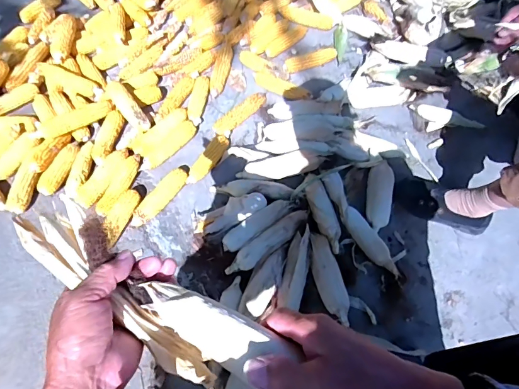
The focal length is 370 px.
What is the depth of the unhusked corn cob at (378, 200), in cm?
99.5
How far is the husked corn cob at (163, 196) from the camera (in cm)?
98.6
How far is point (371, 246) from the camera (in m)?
0.904
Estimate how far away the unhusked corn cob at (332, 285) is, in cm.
87.3
